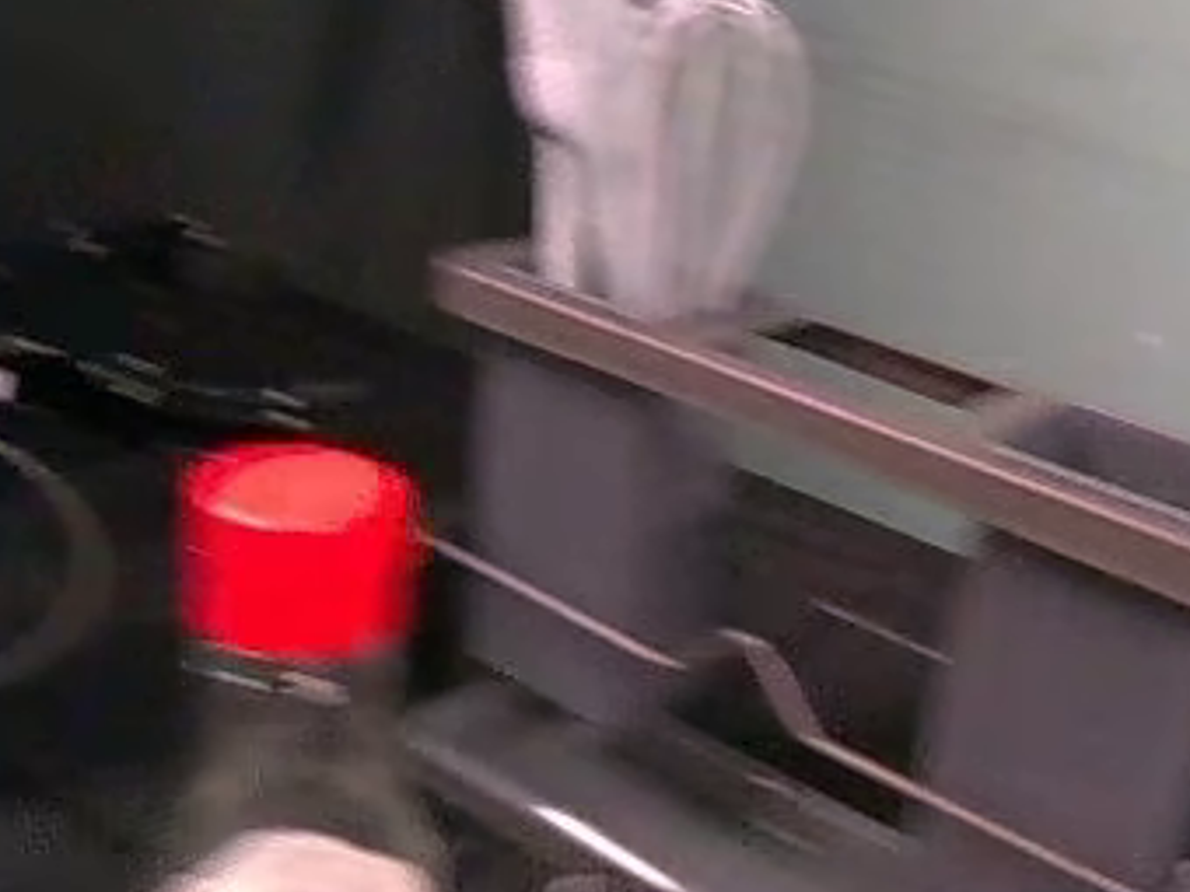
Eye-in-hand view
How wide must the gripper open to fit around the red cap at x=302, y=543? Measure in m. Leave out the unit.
0.035

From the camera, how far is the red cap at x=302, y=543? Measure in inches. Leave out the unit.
7.8

